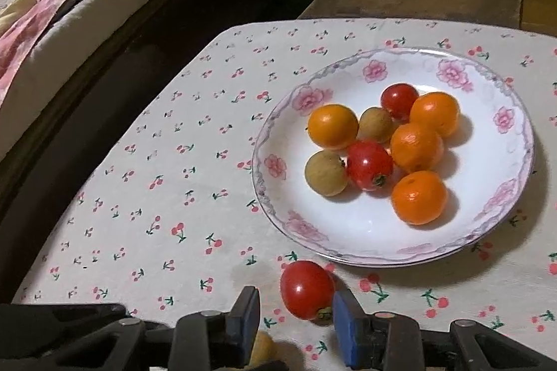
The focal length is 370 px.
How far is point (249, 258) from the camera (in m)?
0.257
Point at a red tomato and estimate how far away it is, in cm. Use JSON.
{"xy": [306, 285], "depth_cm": 20.2}
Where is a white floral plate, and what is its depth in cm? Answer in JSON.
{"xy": [484, 168], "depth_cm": 21.7}
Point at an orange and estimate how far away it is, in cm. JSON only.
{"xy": [420, 193], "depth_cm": 20.1}
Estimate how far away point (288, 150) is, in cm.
27.3
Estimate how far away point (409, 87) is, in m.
0.250
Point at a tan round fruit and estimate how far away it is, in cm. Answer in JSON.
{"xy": [326, 173], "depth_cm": 23.6}
